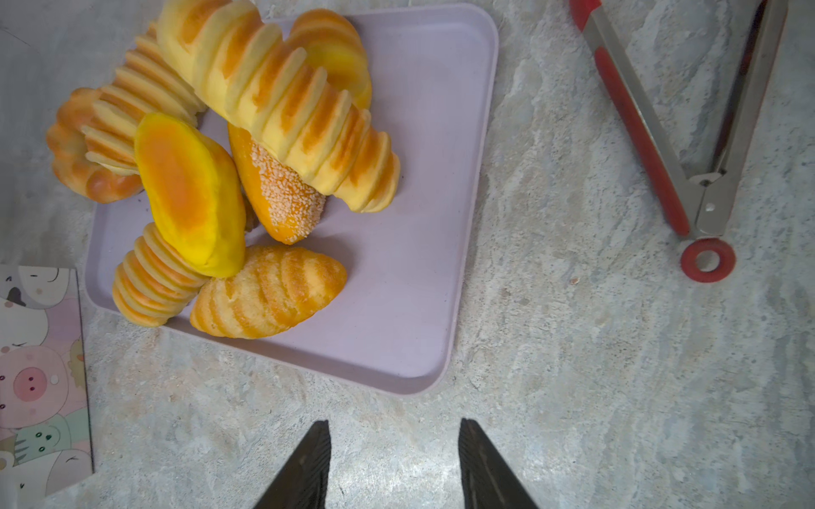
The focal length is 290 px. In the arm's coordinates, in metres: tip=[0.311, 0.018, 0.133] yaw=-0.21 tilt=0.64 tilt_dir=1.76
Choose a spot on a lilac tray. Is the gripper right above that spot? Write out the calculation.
Lilac tray: pixel (377, 340)
Where the gripper would land: (435, 369)
Offset right in the image ≈ -0.044 m
Offset up in the image ≈ 0.018 m
Image right, in the arm's axes = (cos(yaw), sin(yaw)) = (cos(-0.21), sin(-0.21)) = (0.978, -0.208)
Image up, in the arm's axes = (-sin(yaw), cos(yaw)) = (0.208, 0.978)
Move = offset right × image right + offset up × image up = -0.044 × (0.978, -0.208) + 0.018 × (0.208, 0.978) = (-0.039, 0.027) m
Target = tip + move = (0.311, 0.018) + (-0.039, 0.027) = (0.272, 0.045) m
Length of the move = √((-0.039)² + 0.027²) = 0.047 m
Lined up (within 0.02 m)? 0.047 ≥ 0.02, so no
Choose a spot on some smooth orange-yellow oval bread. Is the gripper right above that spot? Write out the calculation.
Smooth orange-yellow oval bread: pixel (188, 172)
Where the gripper would land: (435, 369)
Offset right in the image ≈ -0.146 m
Offset up in the image ≈ 0.123 m
Image right, in the arm's axes = (cos(yaw), sin(yaw)) = (cos(-0.21), sin(-0.21)) = (0.978, -0.208)
Image up, in the arm's axes = (-sin(yaw), cos(yaw)) = (0.208, 0.978)
Move = offset right × image right + offset up × image up = -0.146 × (0.978, -0.208) + 0.123 × (0.208, 0.978) = (-0.117, 0.151) m
Target = tip + move = (0.311, 0.018) + (-0.117, 0.151) = (0.194, 0.169) m
Length of the move = √((-0.117)² + 0.151²) = 0.191 m
Lined up (within 0.02 m)? 0.191 ≥ 0.02, so no
